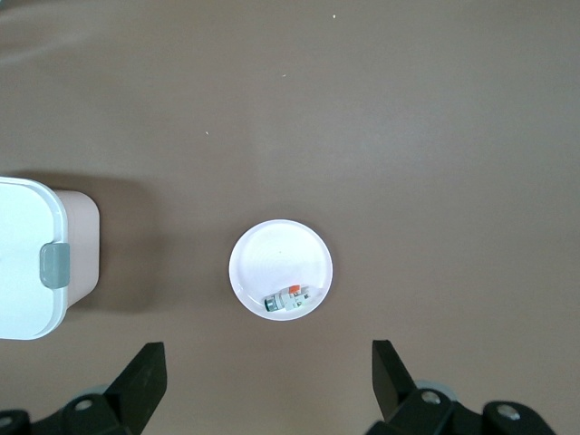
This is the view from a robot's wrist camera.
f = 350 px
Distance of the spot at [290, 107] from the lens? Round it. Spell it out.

sixty-one centimetres

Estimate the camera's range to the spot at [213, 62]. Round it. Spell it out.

sixty-one centimetres

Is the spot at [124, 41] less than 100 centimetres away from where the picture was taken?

yes

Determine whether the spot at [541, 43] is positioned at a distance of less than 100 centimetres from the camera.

yes

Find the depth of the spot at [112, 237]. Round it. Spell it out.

sixty-five centimetres

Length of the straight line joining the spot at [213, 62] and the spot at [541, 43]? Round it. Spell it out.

fifty-six centimetres

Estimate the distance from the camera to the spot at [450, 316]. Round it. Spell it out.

sixty-four centimetres

